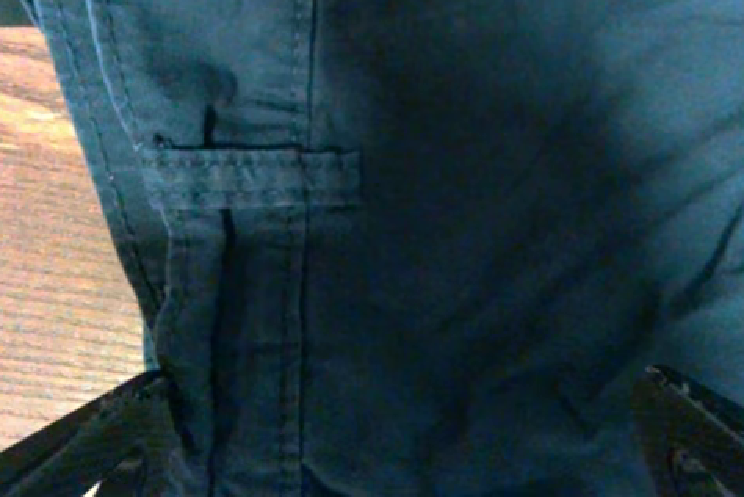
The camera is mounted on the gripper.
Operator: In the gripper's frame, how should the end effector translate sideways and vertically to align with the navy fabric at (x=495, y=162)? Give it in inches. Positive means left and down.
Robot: [-1.0, -0.8]
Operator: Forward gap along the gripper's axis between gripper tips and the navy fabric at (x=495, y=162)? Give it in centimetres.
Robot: 7.1
